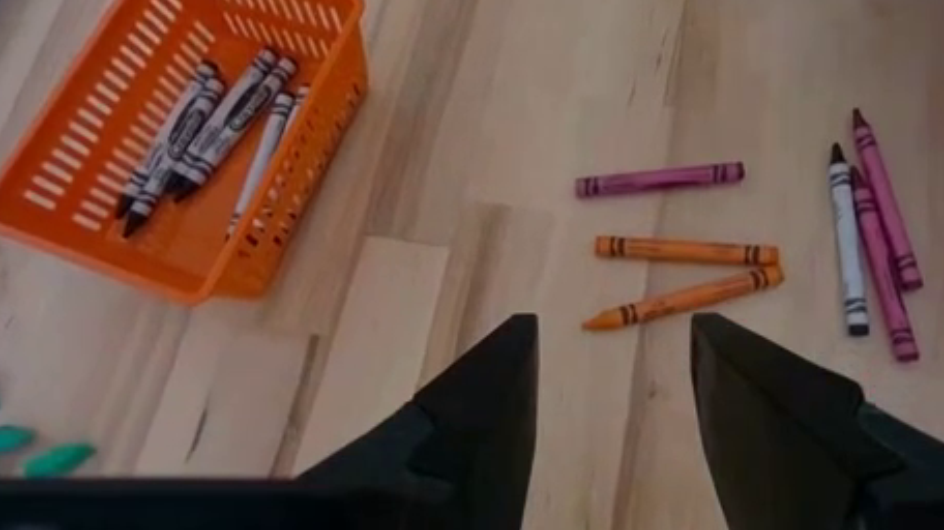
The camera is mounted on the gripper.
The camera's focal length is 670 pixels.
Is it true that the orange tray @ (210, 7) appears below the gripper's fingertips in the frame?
No.

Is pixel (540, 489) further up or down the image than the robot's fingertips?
Pixel (540, 489) is further down in the image.

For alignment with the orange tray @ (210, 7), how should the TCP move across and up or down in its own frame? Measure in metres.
In the gripper frame, pointing the fingers straight at the orange tray @ (210, 7) calls for a shift of 0.190 m to the left and 0.048 m up.

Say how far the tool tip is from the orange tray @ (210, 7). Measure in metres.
It measures 0.323 m.

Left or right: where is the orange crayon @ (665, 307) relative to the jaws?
I'd say right.

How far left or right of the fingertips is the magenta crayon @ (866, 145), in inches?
Just about 5.2 in to the right.

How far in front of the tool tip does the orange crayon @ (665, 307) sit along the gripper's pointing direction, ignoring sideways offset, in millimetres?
172 mm from the fingertips.

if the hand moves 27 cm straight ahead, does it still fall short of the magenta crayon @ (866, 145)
No

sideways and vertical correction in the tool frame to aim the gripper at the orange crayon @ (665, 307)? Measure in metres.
It's 0.033 m to the right and 0.076 m down.

